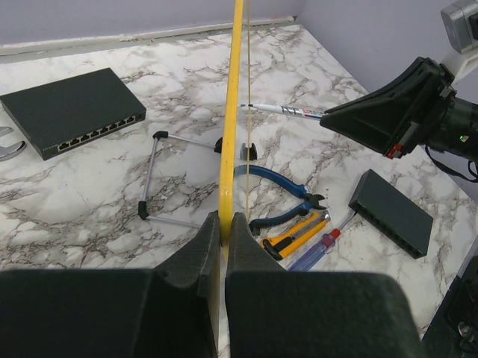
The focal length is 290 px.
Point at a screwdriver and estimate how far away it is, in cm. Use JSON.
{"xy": [314, 253], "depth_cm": 44.4}
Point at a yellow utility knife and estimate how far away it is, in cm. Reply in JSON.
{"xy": [279, 246], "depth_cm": 42.1}
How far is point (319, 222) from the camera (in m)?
0.474
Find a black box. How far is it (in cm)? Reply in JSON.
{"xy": [62, 115], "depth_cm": 40.0}
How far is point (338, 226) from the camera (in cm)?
50.4
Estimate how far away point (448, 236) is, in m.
0.599
